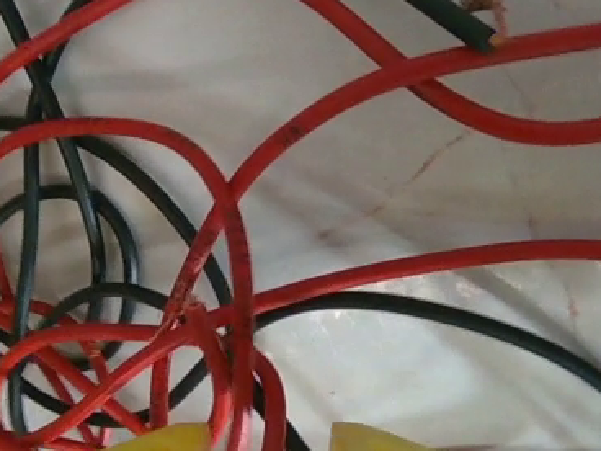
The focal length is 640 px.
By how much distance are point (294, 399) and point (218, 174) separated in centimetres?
5.6

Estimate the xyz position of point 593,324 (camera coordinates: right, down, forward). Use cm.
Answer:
(4.8, 1.6, 10.8)

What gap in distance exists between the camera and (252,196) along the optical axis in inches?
4.73

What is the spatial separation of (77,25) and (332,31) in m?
0.047

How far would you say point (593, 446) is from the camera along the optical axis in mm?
119

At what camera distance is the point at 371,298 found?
4.69 inches

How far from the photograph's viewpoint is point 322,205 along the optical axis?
11.6 cm

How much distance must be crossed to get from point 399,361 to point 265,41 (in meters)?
0.065

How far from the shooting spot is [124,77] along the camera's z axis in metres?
0.118

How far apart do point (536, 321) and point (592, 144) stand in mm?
32

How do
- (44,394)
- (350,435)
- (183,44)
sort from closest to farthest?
1. (350,435)
2. (183,44)
3. (44,394)

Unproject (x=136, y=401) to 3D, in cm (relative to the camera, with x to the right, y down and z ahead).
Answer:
(-4.0, 4.3, 15.4)

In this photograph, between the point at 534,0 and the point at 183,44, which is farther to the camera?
the point at 183,44

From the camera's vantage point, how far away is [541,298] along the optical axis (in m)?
0.109

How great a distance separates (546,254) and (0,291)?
0.409 feet

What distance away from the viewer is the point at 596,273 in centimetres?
10.4

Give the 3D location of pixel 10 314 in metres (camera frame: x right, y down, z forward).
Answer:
(-0.069, 0.021, 0.149)

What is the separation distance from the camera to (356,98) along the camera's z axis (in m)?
0.101

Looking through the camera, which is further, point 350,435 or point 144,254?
point 144,254

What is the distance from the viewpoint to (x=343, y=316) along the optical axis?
125 millimetres

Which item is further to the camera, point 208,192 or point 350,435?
point 208,192

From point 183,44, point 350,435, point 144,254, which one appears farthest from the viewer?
point 144,254

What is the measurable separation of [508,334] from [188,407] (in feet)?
0.258
